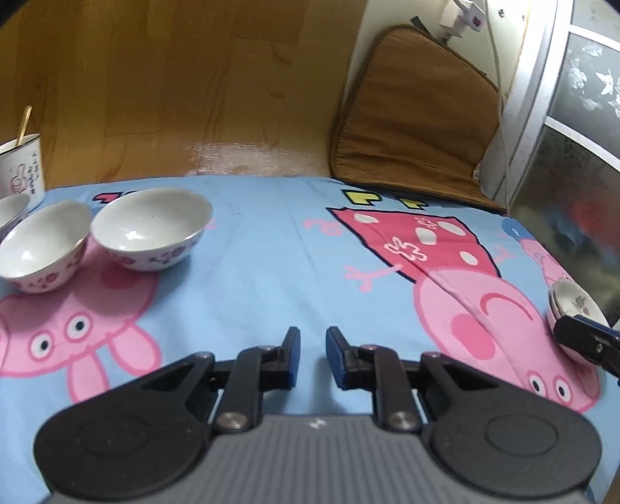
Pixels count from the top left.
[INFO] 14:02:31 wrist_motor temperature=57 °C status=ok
Camera-wise, the spot at (396, 40) or the spot at (395, 93), which is closer?
Answer: spot at (396, 40)
How far from the camera would you say the spot at (322, 383) is? Give it in millimeters. Leave out the unit.
Answer: 147
Which is nearer in depth, the cartoon cloth at (252, 279) or the spot at (156, 308)?
Answer: spot at (156, 308)
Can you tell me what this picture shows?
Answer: A black two-fingered gripper faces a blue cloth printed with pink cartoon pigs, with white bowls on the left and a brown cushioned item at the back.
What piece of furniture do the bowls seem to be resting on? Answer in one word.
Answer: Table
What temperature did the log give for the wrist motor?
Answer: 57 °C
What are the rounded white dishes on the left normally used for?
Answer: They are bowls, normally used for holding or serving food.
Give an estimate of the distance between the spot at (193, 240) and the cartoon cloth at (252, 279). Give it in millimeters. Leave out the unit.
Answer: 53
